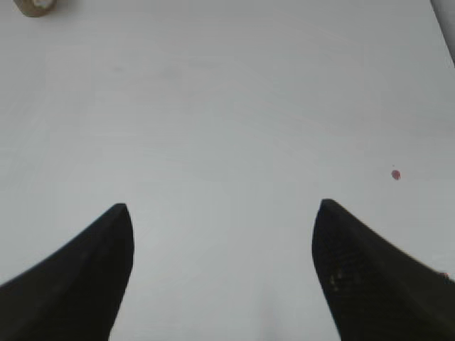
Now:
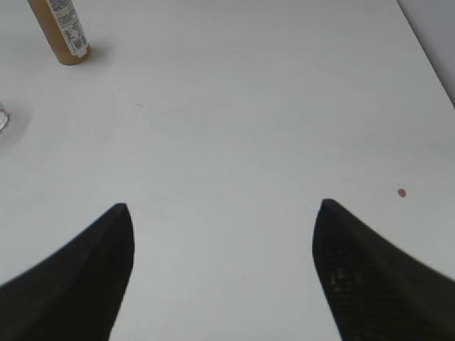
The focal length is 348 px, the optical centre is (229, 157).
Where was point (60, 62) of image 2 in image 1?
[23, 13]
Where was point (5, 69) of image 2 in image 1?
out of view
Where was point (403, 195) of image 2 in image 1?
[397, 177]
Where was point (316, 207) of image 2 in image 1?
[305, 190]
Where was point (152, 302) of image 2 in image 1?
[134, 292]
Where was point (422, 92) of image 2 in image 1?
[427, 59]
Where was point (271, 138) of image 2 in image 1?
[262, 110]
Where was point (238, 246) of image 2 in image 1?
[223, 232]
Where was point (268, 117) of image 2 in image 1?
[258, 86]
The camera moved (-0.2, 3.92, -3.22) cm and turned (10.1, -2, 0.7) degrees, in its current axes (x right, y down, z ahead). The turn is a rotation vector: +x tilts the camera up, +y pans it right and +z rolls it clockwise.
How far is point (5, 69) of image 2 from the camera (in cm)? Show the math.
Match in image 1: out of view, so can't triangulate
Estimated depth: about 50.8 cm
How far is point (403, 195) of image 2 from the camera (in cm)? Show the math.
Match in image 1: (397, 177)
Lens distortion: small
Corrected for the turn = (397, 177) rotated by (-10.1, 2, -0.7) degrees = (418, 239)
Shift in y = 239 - 195 = 44 px
Pixels from centre = 239 - 157 = 82 px
Depth = (focal length * move down - pixels from centre * move ahead) / shift = (348 * 3.92 - 82 * (-3.22)) / 44 = (1364.16 - (-264.04)) / 44 = 1628.2 / 44 = 37.0 cm
